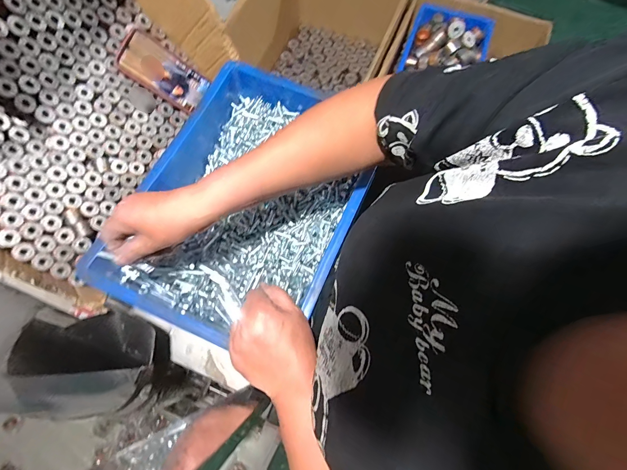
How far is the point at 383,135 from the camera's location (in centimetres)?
32.4

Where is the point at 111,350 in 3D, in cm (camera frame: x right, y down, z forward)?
(-30.6, 17.4, 47.6)

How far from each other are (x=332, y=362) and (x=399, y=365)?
6.2cm

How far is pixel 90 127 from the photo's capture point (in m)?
0.485

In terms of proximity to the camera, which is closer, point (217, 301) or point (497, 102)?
point (497, 102)

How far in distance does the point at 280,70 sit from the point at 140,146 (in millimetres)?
531

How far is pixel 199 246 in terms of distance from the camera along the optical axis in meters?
0.490

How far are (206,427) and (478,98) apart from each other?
37.3 centimetres

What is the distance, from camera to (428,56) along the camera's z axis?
0.713m

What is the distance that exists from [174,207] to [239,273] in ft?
0.598

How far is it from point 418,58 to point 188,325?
2.434ft

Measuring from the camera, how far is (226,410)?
0.322 meters

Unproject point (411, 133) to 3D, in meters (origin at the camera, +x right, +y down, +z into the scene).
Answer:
(0.092, -0.095, 0.296)

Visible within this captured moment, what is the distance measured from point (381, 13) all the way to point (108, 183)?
85.6cm

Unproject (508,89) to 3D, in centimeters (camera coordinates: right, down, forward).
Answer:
(13.9, -10.4, 22.4)

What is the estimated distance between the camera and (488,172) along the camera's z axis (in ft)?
0.696

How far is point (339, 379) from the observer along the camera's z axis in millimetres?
251

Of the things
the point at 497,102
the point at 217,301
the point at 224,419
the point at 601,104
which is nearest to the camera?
the point at 601,104

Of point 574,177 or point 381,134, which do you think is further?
point 381,134

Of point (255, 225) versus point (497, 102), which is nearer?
point (497, 102)

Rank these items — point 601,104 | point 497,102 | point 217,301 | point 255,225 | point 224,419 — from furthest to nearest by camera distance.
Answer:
1. point 255,225
2. point 217,301
3. point 224,419
4. point 497,102
5. point 601,104

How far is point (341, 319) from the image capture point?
0.269 metres

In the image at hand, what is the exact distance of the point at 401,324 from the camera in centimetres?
23.1
